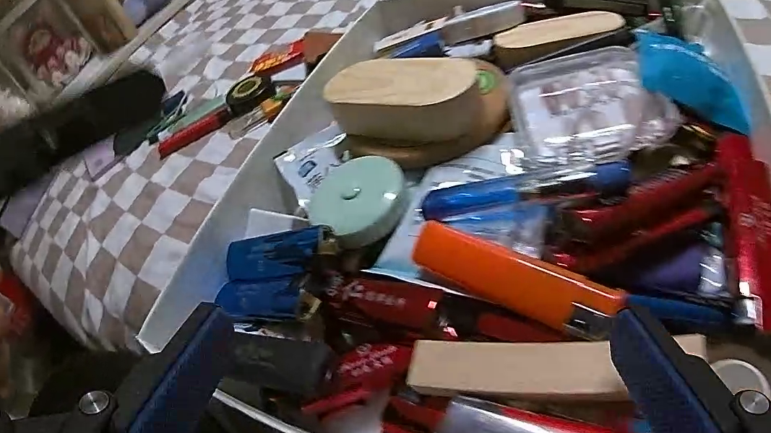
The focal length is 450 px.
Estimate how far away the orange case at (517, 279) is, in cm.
15.8
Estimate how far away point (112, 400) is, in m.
0.063
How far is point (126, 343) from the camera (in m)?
0.251
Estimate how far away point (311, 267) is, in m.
0.185
